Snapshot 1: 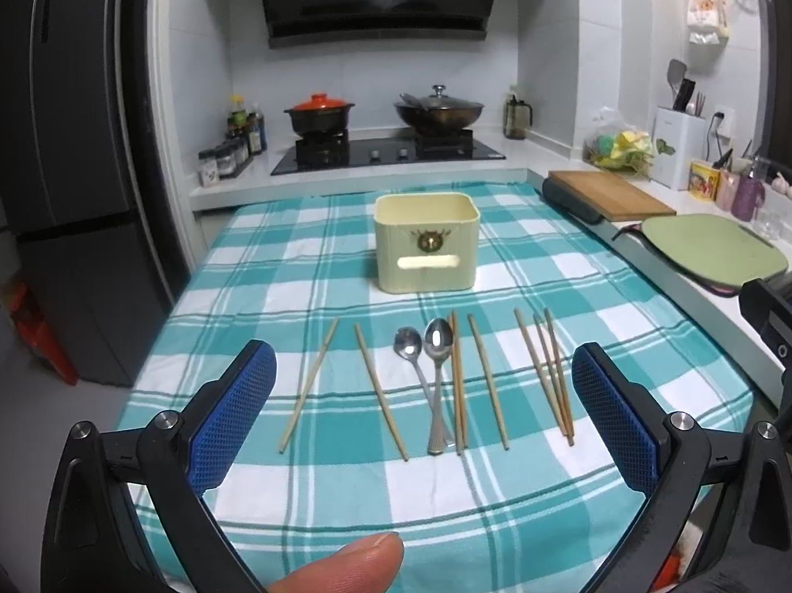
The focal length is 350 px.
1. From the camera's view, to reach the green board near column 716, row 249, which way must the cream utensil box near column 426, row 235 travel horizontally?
right
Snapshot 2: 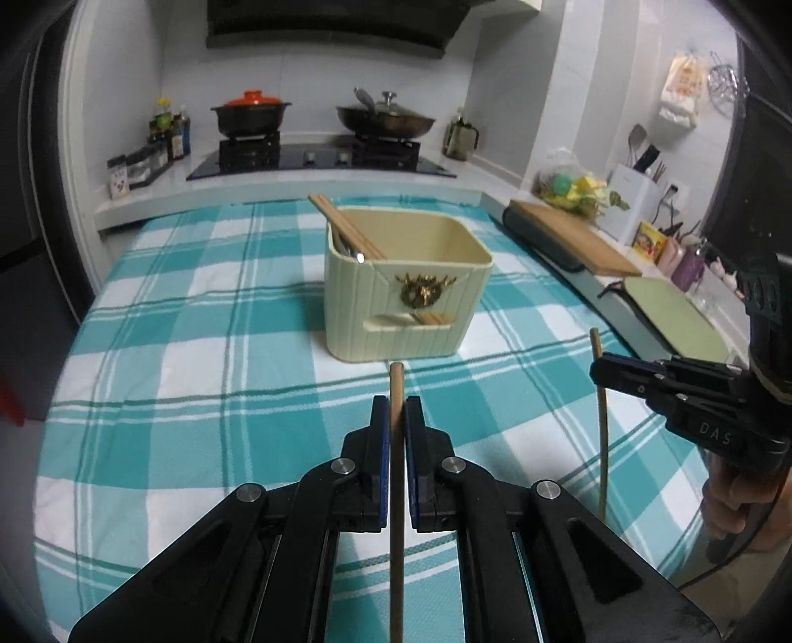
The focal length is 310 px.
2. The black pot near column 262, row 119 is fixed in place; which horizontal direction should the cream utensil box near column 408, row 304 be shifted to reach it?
left
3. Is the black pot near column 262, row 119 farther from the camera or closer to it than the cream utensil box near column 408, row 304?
farther
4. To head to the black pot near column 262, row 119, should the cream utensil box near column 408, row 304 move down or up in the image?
up
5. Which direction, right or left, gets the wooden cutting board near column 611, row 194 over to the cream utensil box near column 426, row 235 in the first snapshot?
left
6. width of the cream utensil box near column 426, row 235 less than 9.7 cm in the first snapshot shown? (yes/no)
no
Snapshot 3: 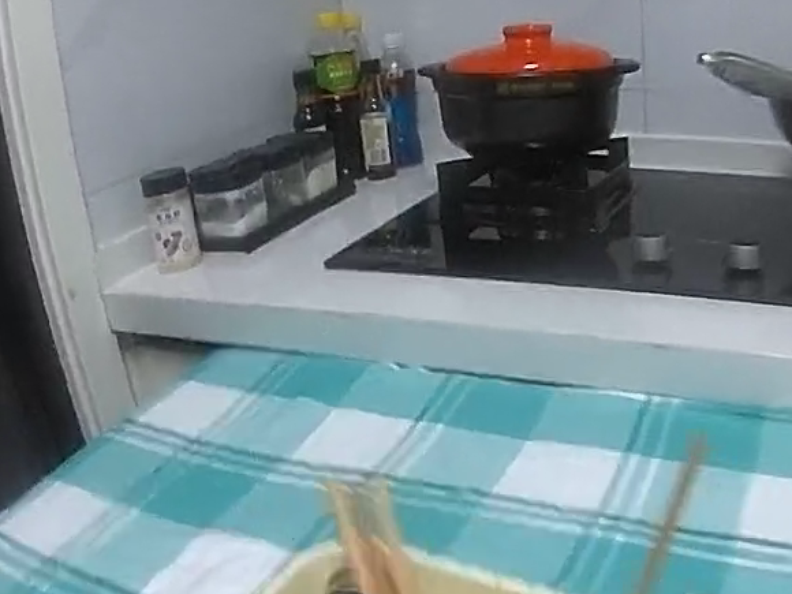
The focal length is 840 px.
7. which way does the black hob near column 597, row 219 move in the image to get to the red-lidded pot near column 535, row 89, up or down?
up
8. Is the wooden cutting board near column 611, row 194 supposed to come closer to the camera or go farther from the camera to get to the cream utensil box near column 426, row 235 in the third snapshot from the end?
closer
